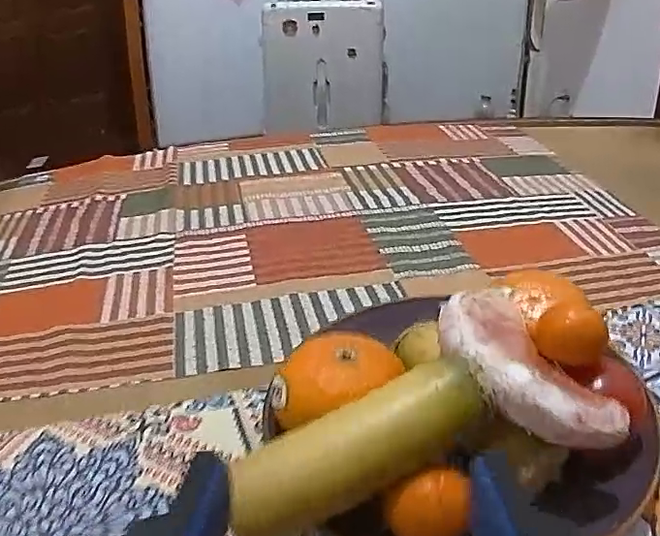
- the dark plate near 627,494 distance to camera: 223 mm.
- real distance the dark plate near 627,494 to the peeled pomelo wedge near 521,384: 76 mm.
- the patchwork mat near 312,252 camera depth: 852 mm.
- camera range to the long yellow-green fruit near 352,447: 209 mm.
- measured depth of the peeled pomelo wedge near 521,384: 220 mm.
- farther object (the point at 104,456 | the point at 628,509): The point at 104,456.
